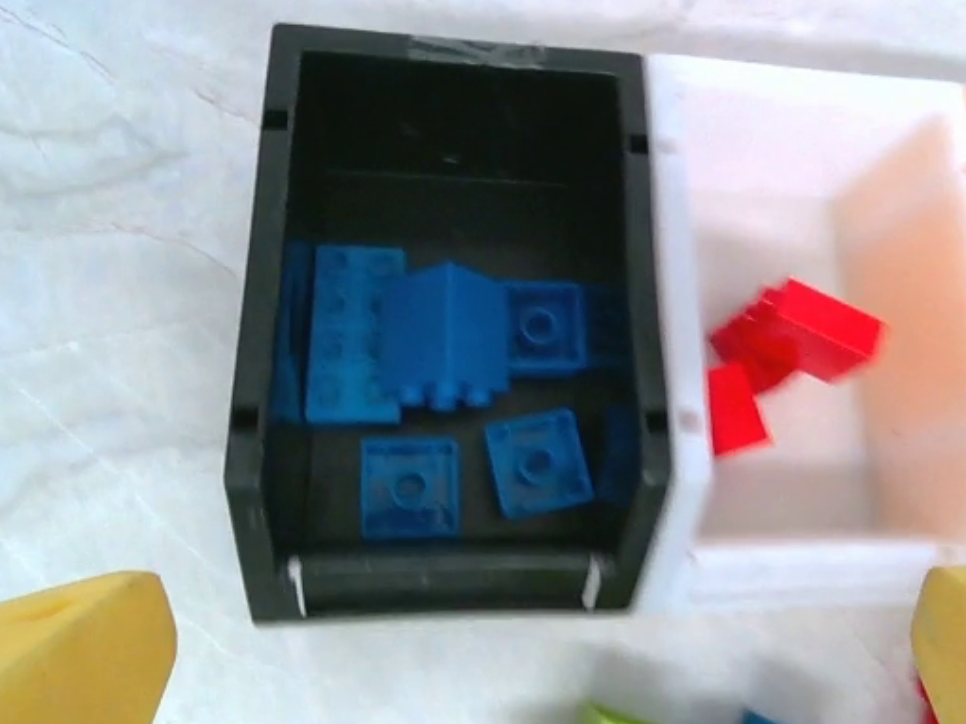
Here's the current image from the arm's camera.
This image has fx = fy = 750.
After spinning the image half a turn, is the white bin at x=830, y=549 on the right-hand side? no
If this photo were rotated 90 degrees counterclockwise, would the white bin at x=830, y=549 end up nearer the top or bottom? top
